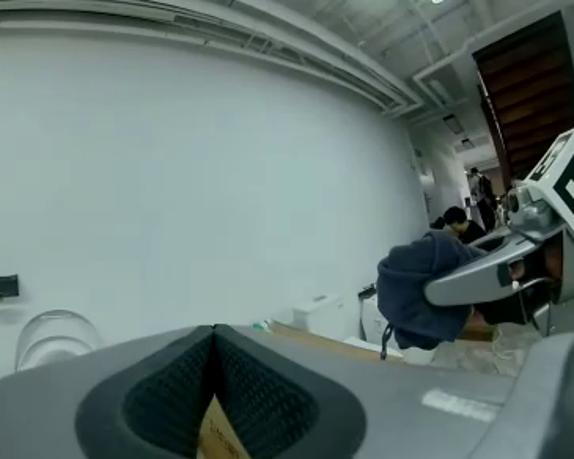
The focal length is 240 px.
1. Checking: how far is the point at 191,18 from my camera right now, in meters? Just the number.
1.106
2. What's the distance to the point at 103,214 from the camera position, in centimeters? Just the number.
85.2
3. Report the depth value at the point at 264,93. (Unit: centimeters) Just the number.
164.2
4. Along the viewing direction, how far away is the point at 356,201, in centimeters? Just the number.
220.8
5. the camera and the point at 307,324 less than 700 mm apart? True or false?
False
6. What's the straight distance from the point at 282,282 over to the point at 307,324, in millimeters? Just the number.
311
